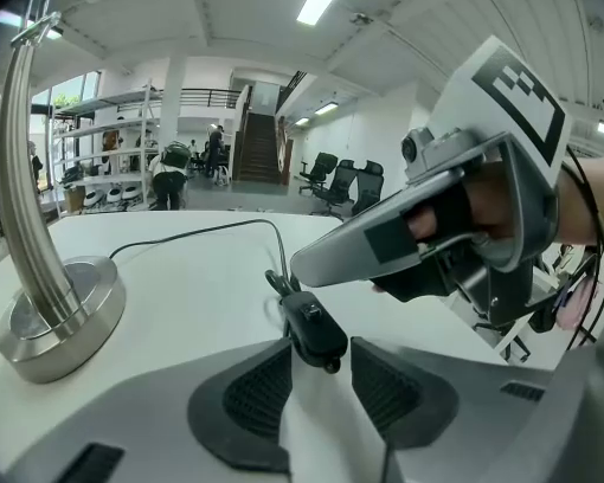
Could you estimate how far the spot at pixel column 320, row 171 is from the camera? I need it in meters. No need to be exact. 3.99 meters
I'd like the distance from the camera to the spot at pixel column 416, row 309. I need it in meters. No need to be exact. 0.19 meters
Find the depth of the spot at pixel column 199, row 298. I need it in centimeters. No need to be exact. 17 centimeters
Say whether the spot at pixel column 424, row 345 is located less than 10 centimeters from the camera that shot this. no
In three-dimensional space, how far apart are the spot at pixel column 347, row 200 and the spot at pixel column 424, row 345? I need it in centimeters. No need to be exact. 329 centimeters
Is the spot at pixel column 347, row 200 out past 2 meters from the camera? yes
